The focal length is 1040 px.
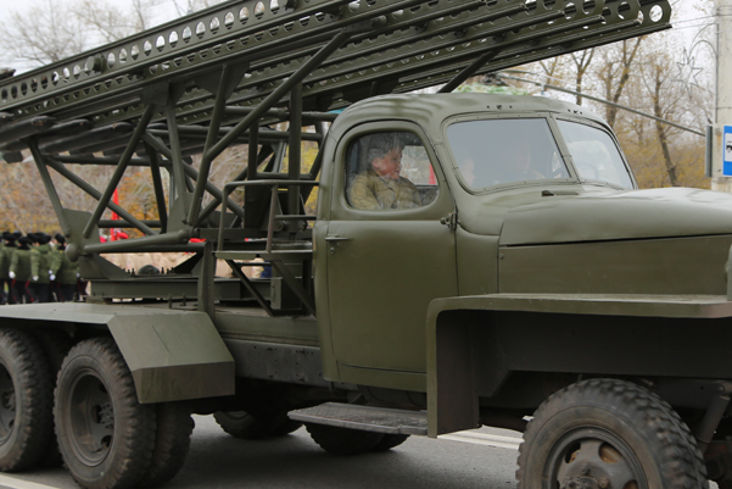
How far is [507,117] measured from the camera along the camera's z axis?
5.57 m

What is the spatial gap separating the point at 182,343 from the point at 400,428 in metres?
1.98

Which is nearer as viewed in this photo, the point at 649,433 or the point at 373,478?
the point at 649,433

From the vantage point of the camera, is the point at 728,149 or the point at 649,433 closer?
the point at 649,433

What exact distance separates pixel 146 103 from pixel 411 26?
2.28m

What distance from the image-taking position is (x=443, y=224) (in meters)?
5.16

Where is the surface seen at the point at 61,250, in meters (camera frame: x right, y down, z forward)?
(-6.86, 0.14, 24.11)

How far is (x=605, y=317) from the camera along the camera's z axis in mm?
4528

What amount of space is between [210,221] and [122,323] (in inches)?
46.6

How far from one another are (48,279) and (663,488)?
21916 mm

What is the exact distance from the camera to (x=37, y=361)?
7.26 meters

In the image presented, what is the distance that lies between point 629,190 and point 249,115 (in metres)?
2.48

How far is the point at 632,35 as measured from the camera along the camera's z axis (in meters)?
6.12

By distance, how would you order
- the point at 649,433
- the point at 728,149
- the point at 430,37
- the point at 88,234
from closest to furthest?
the point at 649,433, the point at 430,37, the point at 88,234, the point at 728,149

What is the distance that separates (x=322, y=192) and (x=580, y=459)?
225cm

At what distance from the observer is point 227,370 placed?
6.54 meters

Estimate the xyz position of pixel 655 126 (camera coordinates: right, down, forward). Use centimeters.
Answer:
(1213, -496, 4270)

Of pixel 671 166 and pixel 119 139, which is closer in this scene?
pixel 119 139

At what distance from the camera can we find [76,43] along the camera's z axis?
44287mm

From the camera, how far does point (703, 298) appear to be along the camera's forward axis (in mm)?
4013

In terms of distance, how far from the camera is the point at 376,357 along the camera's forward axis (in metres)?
5.51

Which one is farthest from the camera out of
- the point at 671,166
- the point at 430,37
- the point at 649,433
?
the point at 671,166

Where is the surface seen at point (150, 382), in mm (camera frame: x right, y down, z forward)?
(-1256, 807, 6179)
